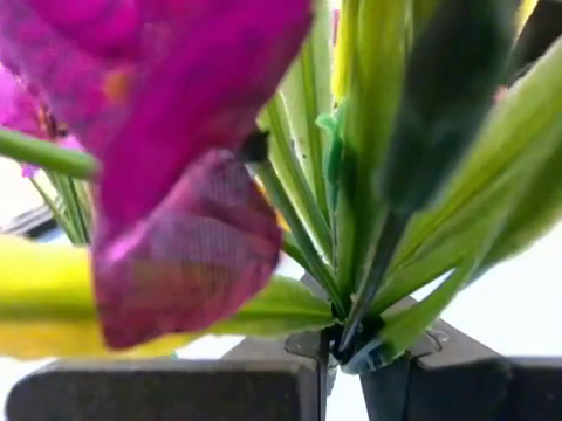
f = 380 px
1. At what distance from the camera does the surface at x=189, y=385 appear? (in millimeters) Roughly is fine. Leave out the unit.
35
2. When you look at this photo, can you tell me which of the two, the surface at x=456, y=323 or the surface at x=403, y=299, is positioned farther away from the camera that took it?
surface at x=456, y=323
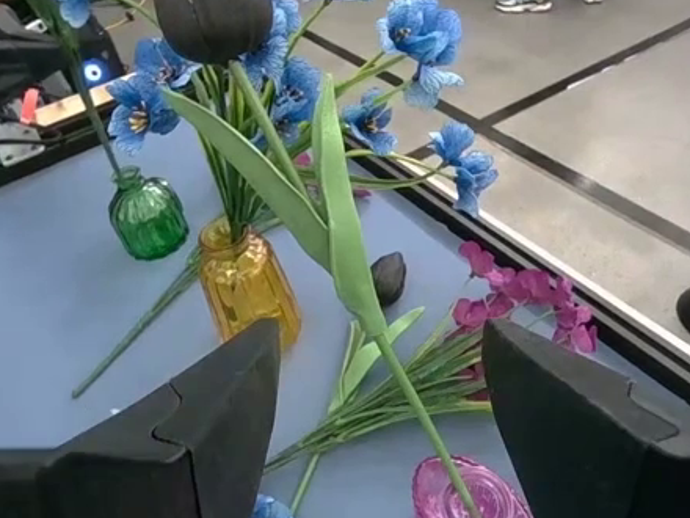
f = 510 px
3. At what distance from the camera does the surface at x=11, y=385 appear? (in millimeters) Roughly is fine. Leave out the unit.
405
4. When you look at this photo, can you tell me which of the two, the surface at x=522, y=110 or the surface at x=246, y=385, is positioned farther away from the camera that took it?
surface at x=522, y=110
